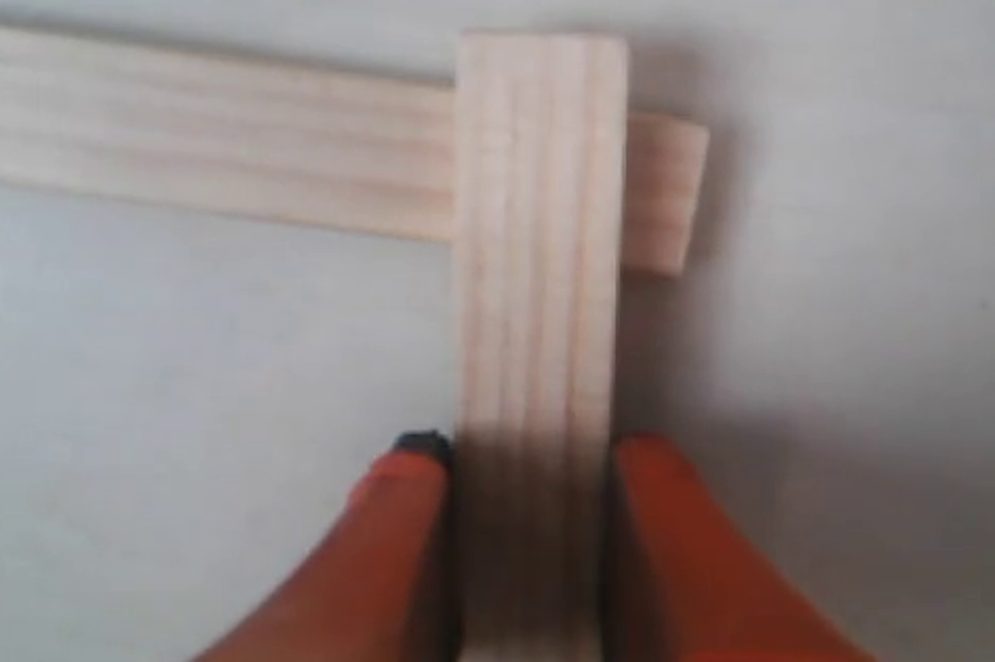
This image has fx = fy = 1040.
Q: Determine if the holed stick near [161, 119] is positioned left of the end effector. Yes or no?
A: yes
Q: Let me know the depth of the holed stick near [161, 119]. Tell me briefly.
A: Estimated at 113 millimeters.
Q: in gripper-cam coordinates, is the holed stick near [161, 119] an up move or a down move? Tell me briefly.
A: Up, in the image.
